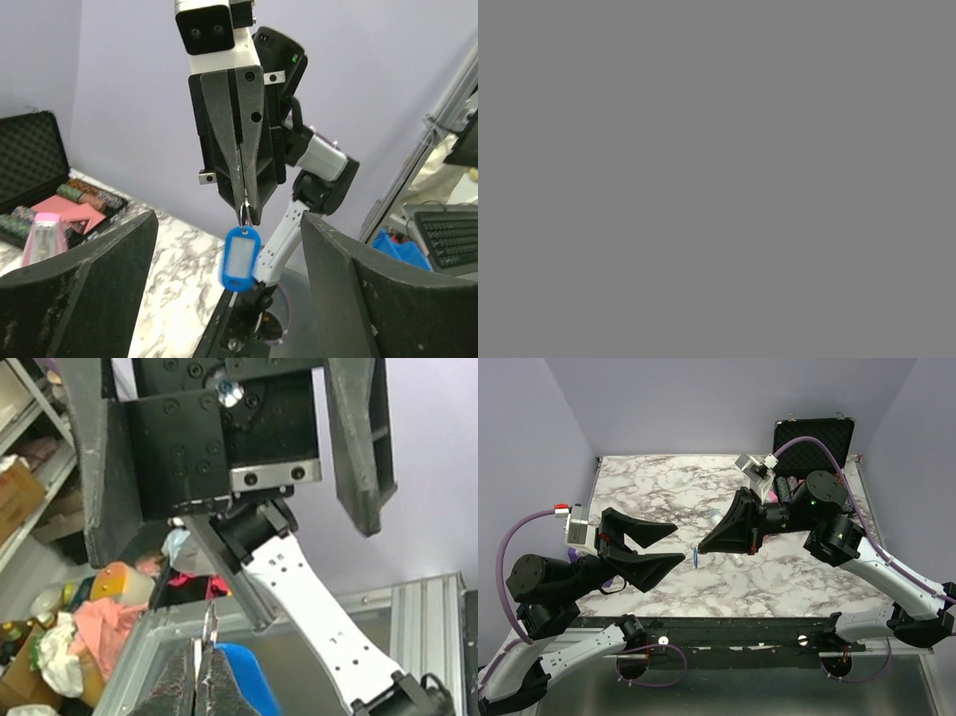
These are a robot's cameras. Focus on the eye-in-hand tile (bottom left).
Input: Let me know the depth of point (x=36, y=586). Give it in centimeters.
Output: I'd say 268.8 cm.
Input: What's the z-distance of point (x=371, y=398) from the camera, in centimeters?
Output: Estimated at 18.3 cm.
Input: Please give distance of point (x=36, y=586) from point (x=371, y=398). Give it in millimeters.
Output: Looks like 2722 mm.
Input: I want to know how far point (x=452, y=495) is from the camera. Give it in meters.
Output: Around 0.706 m.
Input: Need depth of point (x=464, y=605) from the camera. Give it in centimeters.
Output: Approximately 75.1 cm.
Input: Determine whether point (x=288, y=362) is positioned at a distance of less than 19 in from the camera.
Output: yes
